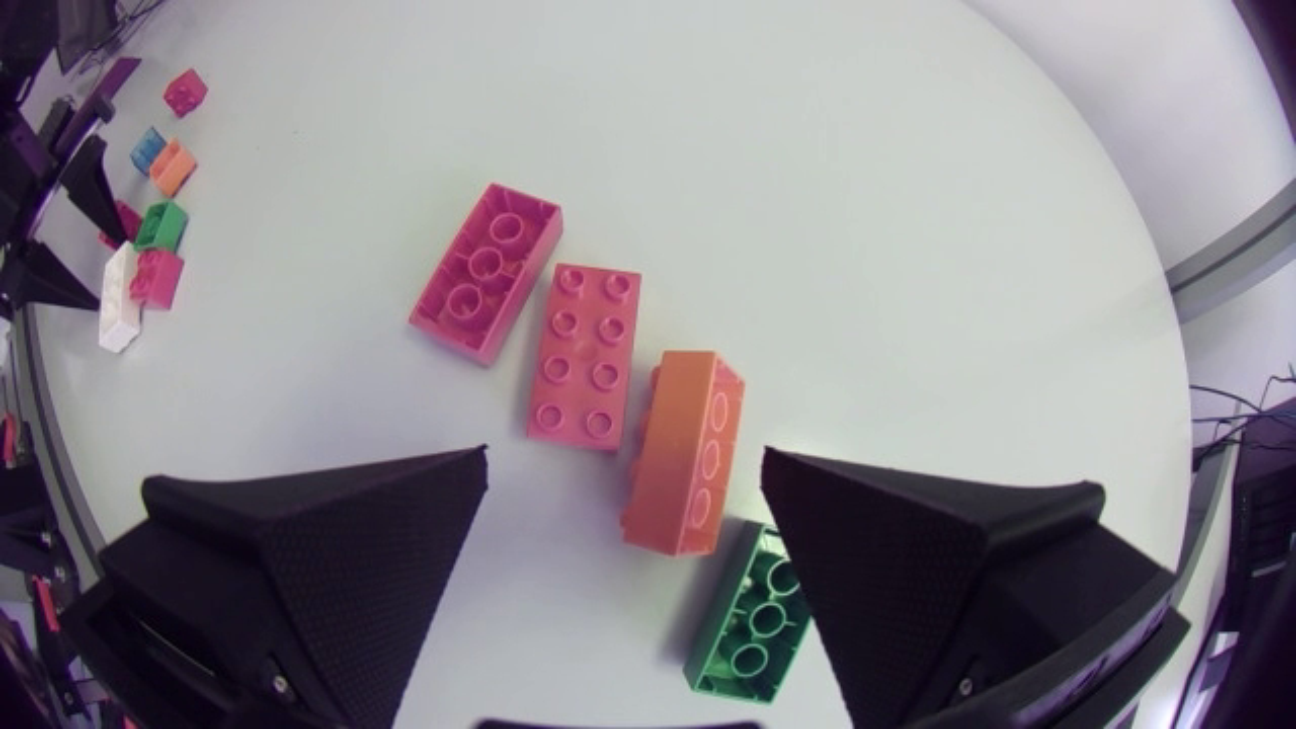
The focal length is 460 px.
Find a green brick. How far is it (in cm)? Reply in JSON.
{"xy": [754, 628], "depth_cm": 13.0}
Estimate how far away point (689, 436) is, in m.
0.13
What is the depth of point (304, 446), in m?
0.15
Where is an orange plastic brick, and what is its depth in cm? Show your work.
Position in the image: (681, 466)
Opposite edges: (664, 553), (704, 353)
Span in pixels = √((704 - 664)² + (553 - 353)²) = 204 px
Physical span ≈ 5.9 cm
Depth = focal length × physical span / span in pixels = 460 × 5.9 / 204 = 13.3 cm
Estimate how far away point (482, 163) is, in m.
0.20
